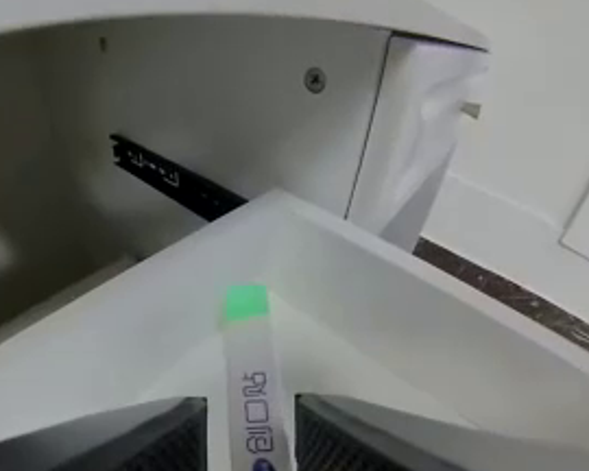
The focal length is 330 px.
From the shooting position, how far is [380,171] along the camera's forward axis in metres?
0.220

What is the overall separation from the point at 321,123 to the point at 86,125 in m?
0.314

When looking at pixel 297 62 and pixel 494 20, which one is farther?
pixel 494 20

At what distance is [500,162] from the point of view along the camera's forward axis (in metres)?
0.921

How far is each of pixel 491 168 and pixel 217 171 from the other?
37.95 inches

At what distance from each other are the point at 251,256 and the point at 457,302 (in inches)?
4.70

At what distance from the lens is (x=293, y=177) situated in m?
0.238

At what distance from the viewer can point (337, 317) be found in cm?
21.0

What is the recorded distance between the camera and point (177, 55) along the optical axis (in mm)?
239

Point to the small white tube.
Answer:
[254,435]

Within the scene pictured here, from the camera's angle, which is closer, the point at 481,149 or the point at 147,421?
the point at 147,421

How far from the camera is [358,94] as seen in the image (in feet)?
0.624

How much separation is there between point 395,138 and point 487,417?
182 millimetres

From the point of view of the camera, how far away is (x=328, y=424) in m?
0.083

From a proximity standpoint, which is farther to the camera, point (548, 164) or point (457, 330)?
point (548, 164)

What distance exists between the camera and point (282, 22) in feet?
0.616

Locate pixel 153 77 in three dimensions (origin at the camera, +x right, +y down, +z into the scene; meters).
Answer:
(-0.124, -0.144, 0.261)

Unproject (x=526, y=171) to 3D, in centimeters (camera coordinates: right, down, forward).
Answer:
(69.7, -18.6, 89.0)
